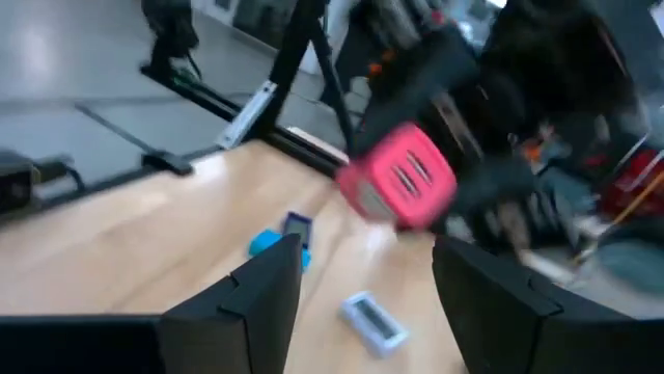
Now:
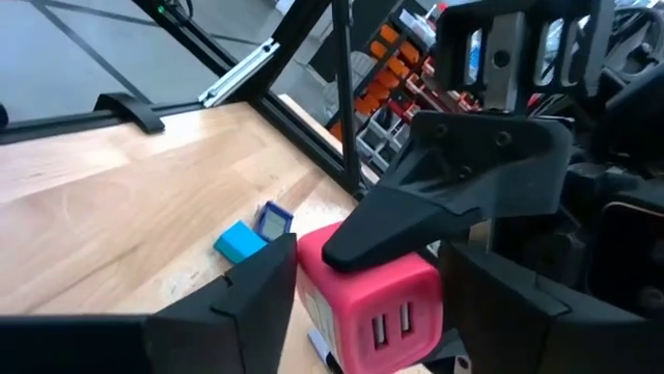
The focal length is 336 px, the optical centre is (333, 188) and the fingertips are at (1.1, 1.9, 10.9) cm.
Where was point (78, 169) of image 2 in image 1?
[132, 210]
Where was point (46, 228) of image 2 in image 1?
[118, 252]
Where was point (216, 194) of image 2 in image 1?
[246, 212]
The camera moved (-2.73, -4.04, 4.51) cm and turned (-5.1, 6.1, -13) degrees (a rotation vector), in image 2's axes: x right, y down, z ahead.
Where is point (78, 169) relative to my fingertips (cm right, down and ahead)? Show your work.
In image 1: (132, 210)
Lens distortion: small
Corrected for the turn = (132, 210) rotated by (5.1, -6.1, 13) degrees = (83, 127)
Shift in y = 127 - 169 = -42 px
Pixels from centre = 127 - 188 = -61 px
Depth = (focal length × move down - pixels from centre × move ahead) / shift = (336 × (-4.04) - (-61) × 4.51) / (-42) = (-1357.44 - (-275.11)) / (-42) = -1082.33 / (-42) = 25.8 cm
Right of the camera ≈ -19.9 cm
Down from the camera ≈ -1.4 cm
From the fingertips = (right, down, depth) - fingertips = (-19.9, -1.4, 25.8) - (1.1, 1.9, 10.9) = (-21.0, -3.3, 14.9) cm
Would the fingertips close on that exact spot? no
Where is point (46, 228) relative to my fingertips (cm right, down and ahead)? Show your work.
In image 1: (118, 252)
Lens distortion: small
Corrected for the turn = (118, 252) rotated by (5.1, -6.1, 13) degrees = (59, 168)
Shift in y = 168 - 228 = -60 px
Pixels from centre = 168 - 188 = -20 px
Depth = (focal length × move down - pixels from centre × move ahead) / shift = (336 × (-4.04) - (-20) × 4.51) / (-60) = (-1357.44 - (-90.2)) / (-60) = -1267.24 / (-60) = 21.1 cm
Right of the camera ≈ -18.3 cm
Down from the camera ≈ 2.5 cm
From the fingertips = (right, down, depth) - fingertips = (-18.3, 2.5, 21.1) - (1.1, 1.9, 10.9) = (-19.4, 0.6, 10.2) cm
Would the fingertips close on that exact spot? no
